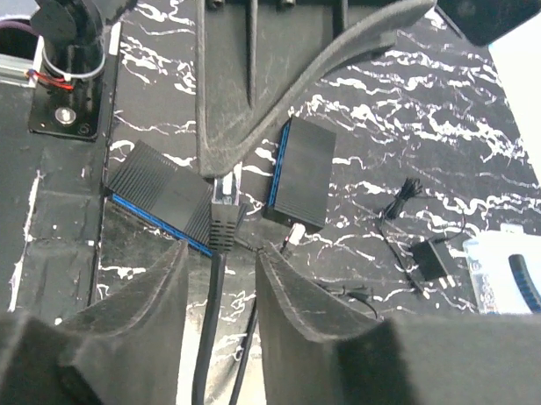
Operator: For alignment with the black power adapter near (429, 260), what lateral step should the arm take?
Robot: 26.0 centimeters right.
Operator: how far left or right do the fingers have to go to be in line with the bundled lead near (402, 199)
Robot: 22.8 centimeters right.
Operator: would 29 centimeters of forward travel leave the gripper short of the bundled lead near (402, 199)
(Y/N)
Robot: N.
